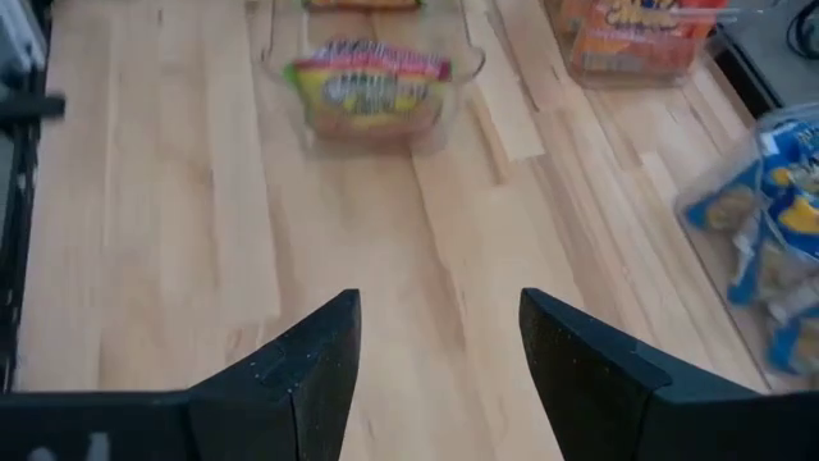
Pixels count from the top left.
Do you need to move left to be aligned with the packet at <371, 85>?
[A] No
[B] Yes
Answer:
[B]
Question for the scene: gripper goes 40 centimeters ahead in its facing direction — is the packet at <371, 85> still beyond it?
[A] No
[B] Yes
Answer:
[A]
